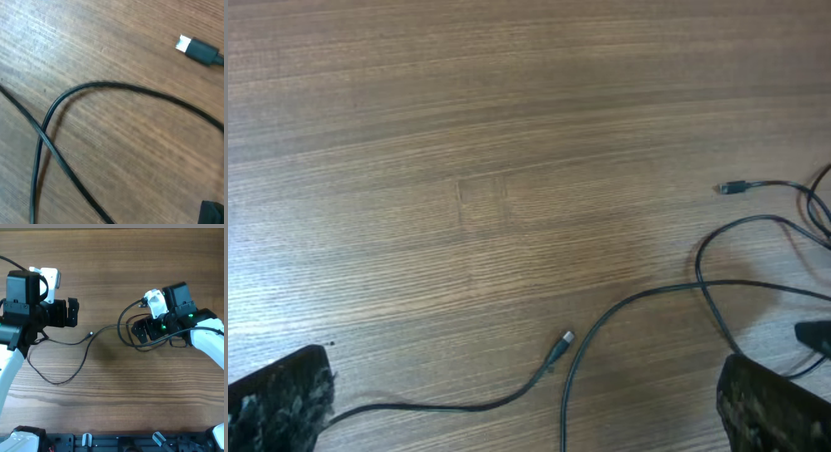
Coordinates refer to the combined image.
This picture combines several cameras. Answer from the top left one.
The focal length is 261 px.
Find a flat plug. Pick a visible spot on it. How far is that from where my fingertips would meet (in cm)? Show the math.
Where the fingertips would meet: at (78, 214), depth ≈ 9.5 cm
Flat plug: at (199, 49), depth ≈ 14.5 cm
Forward = object depth - fingertip depth = 14.5 - 9.5 = 5.0 cm
Right of the fingertips ≈ 6.8 cm
Down from the fingertips ≈ -7.4 cm
Total distance = √(forward² + right² + down²) = √(5.0² + 6.8² + (-7.4)²) = 11.2 cm
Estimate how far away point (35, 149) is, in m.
0.173
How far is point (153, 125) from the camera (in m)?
0.155
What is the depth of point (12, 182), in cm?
17.6
